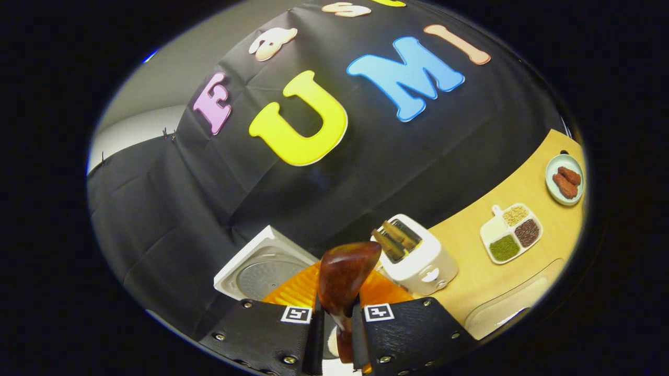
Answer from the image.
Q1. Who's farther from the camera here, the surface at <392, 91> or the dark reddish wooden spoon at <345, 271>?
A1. the surface at <392, 91>

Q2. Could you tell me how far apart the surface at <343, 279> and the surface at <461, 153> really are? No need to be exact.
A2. 65 cm

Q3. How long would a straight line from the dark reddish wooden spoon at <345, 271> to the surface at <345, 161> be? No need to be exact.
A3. 53 cm

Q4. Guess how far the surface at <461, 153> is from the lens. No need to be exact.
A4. 48 cm

